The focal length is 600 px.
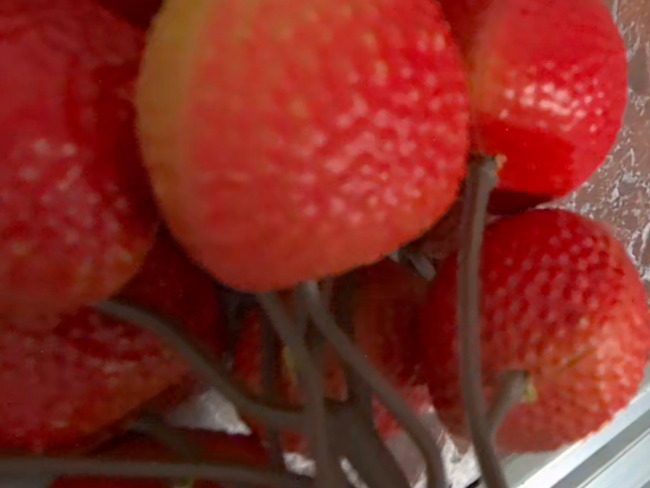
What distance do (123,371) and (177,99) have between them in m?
0.05

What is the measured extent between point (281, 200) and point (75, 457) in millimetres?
58

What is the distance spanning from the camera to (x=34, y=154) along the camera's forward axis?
0.07 metres

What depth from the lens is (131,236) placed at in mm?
79

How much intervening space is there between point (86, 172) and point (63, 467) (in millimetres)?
45

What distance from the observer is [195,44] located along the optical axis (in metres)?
0.06

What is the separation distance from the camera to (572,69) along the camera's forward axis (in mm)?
81

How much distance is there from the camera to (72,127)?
0.07 metres

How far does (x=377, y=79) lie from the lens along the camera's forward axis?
0.06 metres

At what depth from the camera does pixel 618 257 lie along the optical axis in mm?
90

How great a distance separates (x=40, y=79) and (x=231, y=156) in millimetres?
23

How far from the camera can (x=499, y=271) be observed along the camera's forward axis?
0.09m

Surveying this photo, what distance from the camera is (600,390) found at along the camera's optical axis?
86 mm

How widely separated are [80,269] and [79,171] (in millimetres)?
11

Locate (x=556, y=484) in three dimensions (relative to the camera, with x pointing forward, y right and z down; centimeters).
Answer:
(19.1, 7.7, 7.6)

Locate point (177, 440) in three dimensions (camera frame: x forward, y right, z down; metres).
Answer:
(0.106, -0.021, 0.028)

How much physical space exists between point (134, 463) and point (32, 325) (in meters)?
0.02

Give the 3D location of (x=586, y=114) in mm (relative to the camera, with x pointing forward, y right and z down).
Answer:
(82, 38, -18)
